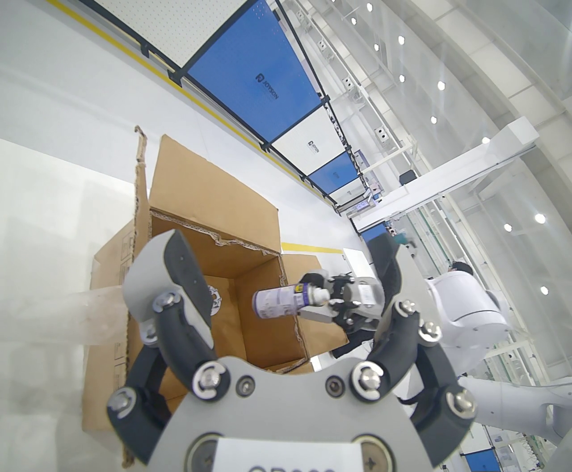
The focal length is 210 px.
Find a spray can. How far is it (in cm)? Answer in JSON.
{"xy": [283, 300], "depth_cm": 30.2}
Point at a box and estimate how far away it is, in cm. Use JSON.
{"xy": [229, 225], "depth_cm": 38.3}
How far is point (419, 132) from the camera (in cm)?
621.5
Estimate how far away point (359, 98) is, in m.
5.992
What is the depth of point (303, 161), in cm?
375.3
